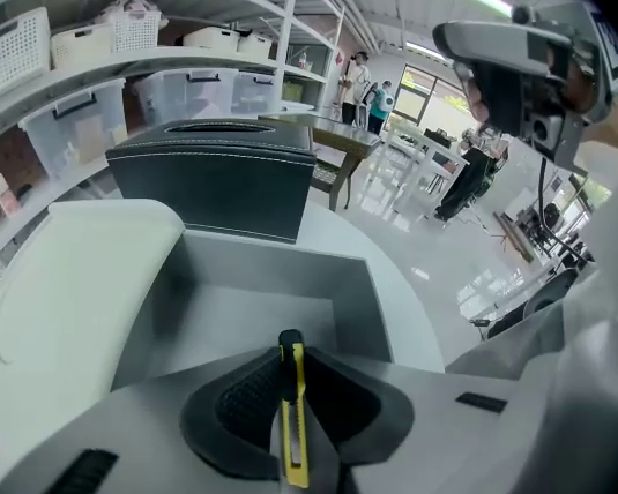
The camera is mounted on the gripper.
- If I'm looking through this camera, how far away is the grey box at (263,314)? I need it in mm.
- The distance between the lens and the grey box at (263,314) is 163 millimetres.
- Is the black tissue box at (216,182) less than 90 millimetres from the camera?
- No.
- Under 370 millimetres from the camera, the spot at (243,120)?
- Yes.
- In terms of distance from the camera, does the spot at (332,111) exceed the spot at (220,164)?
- Yes.
